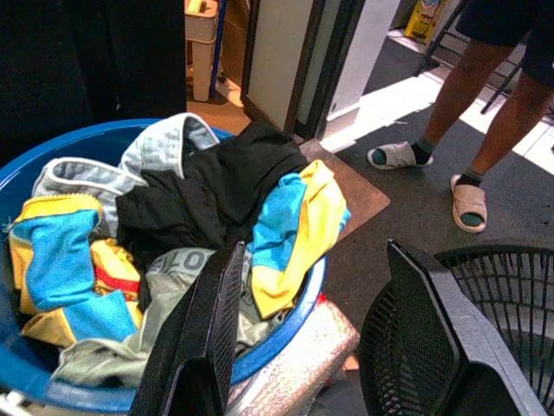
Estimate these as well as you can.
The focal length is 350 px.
**distance from pixel (361, 231) to pixel (415, 177) (m)?**
approx. 0.372 m

**distance from camera to pixel (243, 342) (m)?**
approx. 0.266 m

**Straight-line distance, pixel (243, 342) to pixel (143, 260) (m)?**
approx. 0.157 m

**Pixel (222, 204) — depth (m)?**
approx. 0.364 m

**please estimate depth for pixel (151, 356)
In m, please.**
approx. 0.072 m

**When you look at this picture and think about how far things are from the camera, which would you say is nearer, pixel (143, 260) or pixel (361, 231)?**
pixel (143, 260)

**Is the distance from the camera to pixel (133, 75) smaller than the distance from the camera to pixel (415, 177)? Write 1 for yes and 0 for no.**
1

